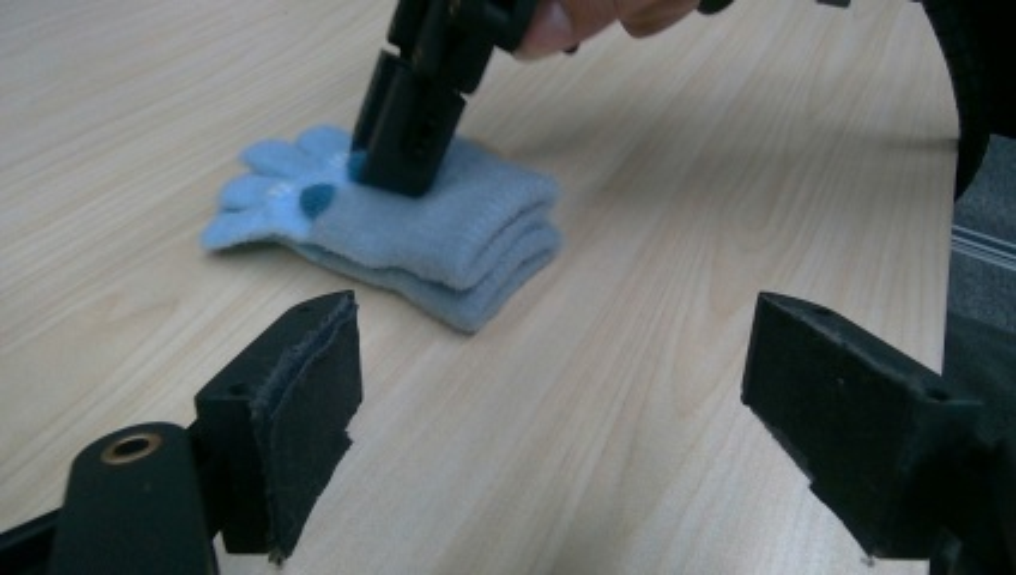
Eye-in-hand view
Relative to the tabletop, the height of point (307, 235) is 0.019 m.
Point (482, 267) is 0.021 m above the tabletop.
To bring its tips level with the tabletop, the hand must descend 0.054 m.
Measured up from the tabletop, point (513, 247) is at 0.017 m.
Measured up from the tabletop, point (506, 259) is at 0.017 m.
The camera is 0.145 m above the tabletop.
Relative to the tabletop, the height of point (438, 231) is 0.029 m.
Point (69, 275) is 0.000 m above the tabletop.
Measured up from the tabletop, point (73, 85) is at 0.000 m.
